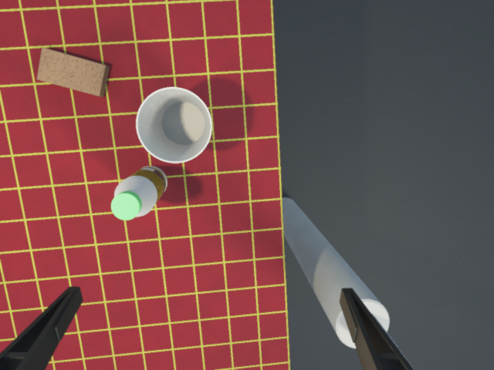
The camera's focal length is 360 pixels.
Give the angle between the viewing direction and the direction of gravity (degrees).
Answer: 12
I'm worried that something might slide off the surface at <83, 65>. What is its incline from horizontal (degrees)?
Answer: 0
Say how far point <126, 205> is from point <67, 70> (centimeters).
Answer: 22
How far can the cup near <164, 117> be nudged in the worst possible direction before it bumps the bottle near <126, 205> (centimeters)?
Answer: 3
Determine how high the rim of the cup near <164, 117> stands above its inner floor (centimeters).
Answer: 10
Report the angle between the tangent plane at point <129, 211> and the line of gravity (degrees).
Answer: 90
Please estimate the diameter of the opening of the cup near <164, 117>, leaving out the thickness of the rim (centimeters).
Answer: 8
